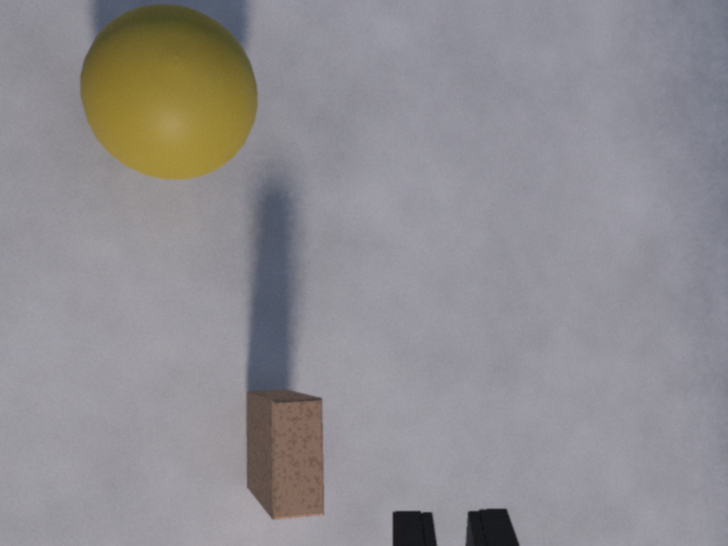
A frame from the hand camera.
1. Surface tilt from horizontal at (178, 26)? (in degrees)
Roughly 24°
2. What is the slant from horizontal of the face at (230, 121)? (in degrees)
Roughly 51°
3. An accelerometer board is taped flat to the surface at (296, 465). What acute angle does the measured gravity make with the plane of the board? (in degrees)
Roughly 90°
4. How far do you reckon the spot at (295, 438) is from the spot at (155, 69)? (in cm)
Roughly 11.6 cm
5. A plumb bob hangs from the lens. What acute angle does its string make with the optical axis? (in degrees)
Roughly 19°
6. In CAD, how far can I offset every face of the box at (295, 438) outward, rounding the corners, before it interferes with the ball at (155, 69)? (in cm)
Roughly 7.6 cm
